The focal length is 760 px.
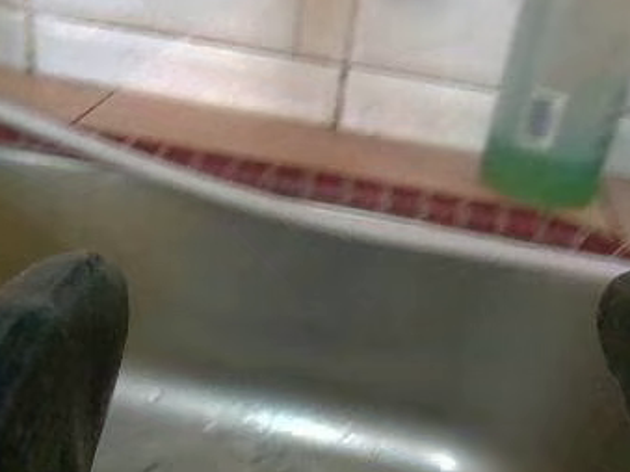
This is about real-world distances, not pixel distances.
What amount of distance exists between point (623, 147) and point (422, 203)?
0.419 feet

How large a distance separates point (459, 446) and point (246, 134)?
20.9cm

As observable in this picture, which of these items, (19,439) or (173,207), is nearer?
(19,439)

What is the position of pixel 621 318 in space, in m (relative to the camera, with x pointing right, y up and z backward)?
(0.040, -0.011, -0.098)

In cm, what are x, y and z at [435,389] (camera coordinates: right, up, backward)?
(6.5, -8.3, -40.2)

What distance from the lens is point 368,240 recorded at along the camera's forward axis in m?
0.363

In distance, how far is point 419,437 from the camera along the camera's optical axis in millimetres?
414

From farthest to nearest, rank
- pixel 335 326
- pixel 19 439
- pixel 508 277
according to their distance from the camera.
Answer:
pixel 335 326, pixel 508 277, pixel 19 439

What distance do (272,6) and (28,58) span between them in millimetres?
156

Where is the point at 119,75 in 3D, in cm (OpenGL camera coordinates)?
(-11.9, 9.7, -44.5)

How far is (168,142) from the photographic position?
1.282 feet

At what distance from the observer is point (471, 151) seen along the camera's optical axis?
43.2cm

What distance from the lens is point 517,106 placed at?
36.8cm

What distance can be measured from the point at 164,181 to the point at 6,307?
0.299 metres

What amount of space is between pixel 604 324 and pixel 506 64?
331 mm

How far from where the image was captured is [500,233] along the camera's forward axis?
366 mm

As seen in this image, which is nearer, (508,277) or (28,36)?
(508,277)

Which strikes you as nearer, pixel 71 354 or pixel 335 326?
pixel 71 354

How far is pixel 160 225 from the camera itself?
38.2cm

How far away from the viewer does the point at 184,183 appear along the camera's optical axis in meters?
0.367

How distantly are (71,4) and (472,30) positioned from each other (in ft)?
0.758

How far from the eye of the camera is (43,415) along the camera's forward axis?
0.069 m

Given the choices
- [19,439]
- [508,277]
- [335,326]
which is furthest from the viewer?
[335,326]
